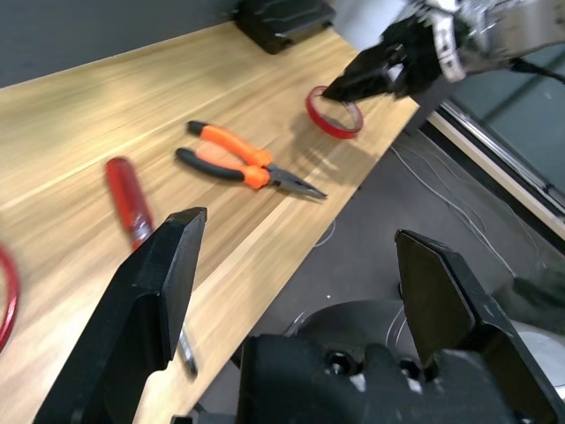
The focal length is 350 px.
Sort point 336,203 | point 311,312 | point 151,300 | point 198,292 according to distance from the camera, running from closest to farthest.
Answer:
point 151,300, point 198,292, point 336,203, point 311,312

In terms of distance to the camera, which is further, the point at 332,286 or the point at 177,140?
the point at 332,286

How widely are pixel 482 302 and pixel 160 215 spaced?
0.922 feet

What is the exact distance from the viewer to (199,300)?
28.4 cm

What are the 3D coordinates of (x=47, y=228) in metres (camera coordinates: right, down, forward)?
(-0.185, 0.011, 0.280)

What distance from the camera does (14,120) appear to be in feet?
0.962

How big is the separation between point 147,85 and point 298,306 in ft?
2.591

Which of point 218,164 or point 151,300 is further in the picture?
point 218,164

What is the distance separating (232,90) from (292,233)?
21.2 centimetres

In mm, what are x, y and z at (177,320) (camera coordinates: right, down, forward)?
(-28, 29, 97)

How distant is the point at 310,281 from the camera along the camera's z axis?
108.6 centimetres

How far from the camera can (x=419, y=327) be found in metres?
0.106

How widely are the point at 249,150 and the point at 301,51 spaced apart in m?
0.279

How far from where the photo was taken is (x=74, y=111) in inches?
12.76

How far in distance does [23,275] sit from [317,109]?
371 millimetres

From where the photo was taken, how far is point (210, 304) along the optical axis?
0.285 m

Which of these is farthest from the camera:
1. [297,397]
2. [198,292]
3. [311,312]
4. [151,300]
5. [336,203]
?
[311,312]

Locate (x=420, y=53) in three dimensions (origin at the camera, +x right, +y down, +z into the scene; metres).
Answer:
(0.135, -0.153, 0.329)

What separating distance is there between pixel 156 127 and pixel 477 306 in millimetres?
350

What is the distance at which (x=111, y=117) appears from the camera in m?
0.344

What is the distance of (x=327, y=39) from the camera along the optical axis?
2.014 ft

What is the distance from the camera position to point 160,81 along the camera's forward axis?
15.38 inches

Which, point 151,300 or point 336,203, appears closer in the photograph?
point 151,300
